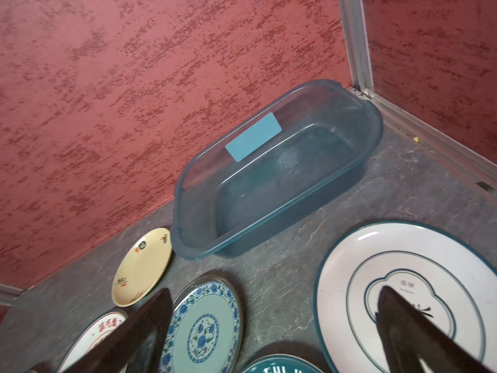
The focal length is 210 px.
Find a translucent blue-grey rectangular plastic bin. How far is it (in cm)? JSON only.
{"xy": [239, 201], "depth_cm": 43.6}
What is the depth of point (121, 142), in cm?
47.6
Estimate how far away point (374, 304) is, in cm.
23.2
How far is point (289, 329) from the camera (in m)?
0.260
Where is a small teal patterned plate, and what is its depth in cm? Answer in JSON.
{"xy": [201, 346], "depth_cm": 29.2}
